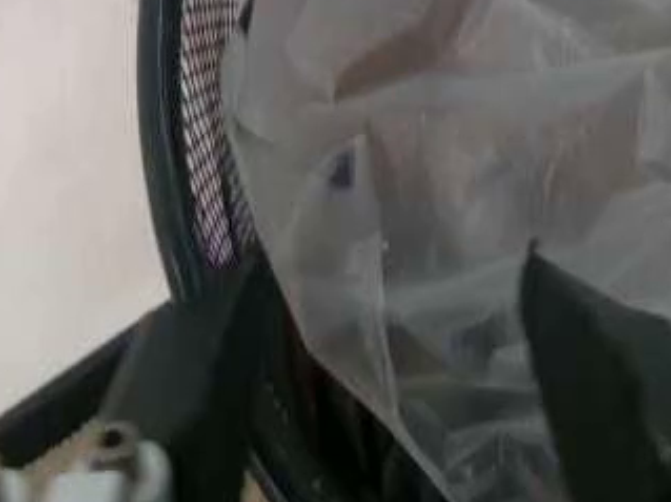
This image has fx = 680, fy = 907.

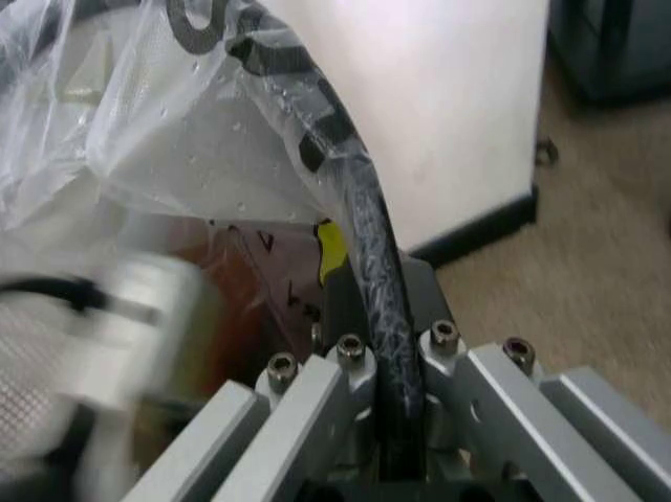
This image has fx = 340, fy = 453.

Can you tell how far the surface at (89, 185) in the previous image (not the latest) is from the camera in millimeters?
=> roughly 466 mm
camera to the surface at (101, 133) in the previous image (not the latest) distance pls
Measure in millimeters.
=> roughly 451 mm
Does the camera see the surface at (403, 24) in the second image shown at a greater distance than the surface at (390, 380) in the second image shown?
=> yep
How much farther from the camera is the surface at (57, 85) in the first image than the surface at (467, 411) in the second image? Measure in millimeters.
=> 341 mm
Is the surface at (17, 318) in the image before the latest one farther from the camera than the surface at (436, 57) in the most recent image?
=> yep
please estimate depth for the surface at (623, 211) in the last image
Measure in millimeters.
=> roughly 539 mm
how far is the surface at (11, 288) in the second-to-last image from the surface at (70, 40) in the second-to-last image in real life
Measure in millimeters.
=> roughly 151 mm
